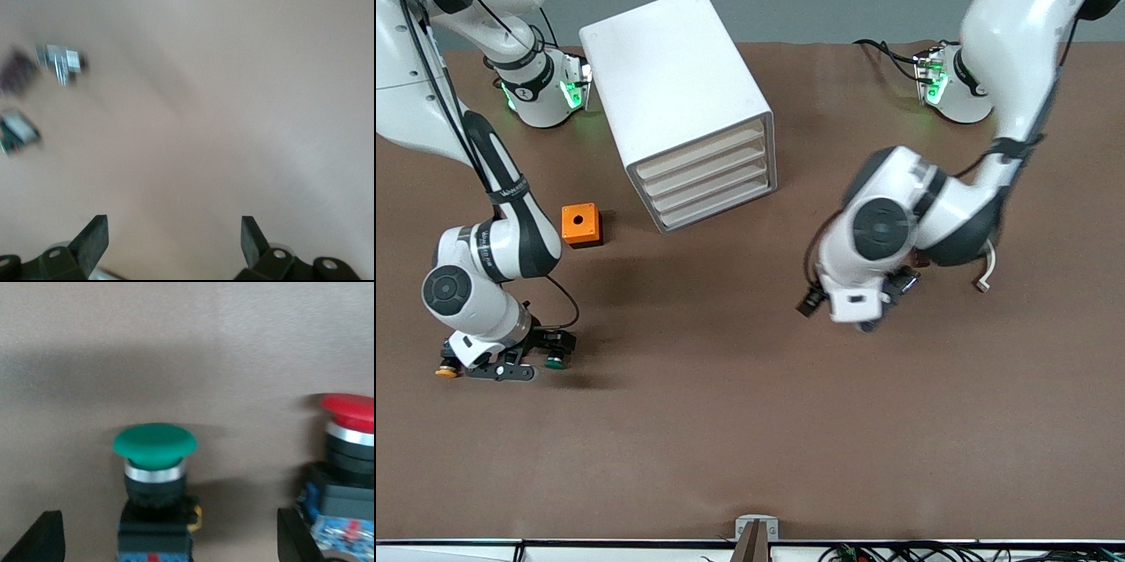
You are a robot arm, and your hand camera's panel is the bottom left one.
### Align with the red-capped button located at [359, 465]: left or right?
right

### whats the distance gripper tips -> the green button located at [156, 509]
7 millimetres

